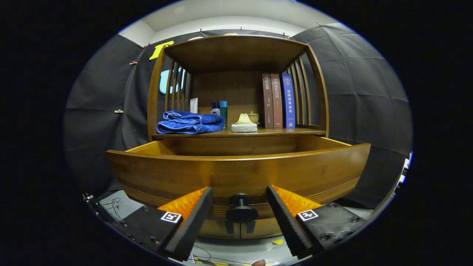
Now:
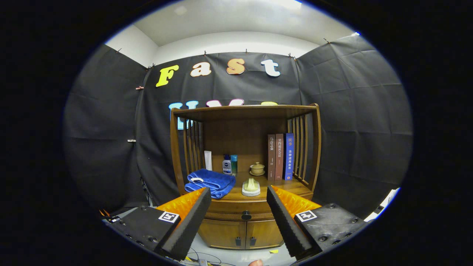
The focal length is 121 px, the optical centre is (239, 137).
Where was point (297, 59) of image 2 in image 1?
[291, 37]
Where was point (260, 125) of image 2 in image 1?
[253, 76]
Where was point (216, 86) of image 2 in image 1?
hidden
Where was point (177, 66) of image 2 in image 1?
[172, 42]
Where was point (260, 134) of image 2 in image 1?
[254, 84]
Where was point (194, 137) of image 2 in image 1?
[179, 84]
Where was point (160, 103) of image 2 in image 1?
[151, 73]
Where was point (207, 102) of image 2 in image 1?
hidden
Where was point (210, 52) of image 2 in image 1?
[205, 29]
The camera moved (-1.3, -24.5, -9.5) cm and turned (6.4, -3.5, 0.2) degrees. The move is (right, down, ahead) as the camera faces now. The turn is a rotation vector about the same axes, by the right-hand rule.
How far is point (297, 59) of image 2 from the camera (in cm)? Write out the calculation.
In image 1: (291, 37)
Lens distortion: too large to triangulate
Estimated depth ≈ 107.4 cm
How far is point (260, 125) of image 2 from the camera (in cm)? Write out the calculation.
In image 1: (253, 76)
Lens distortion: too large to triangulate
Estimated depth ≈ 73.3 cm
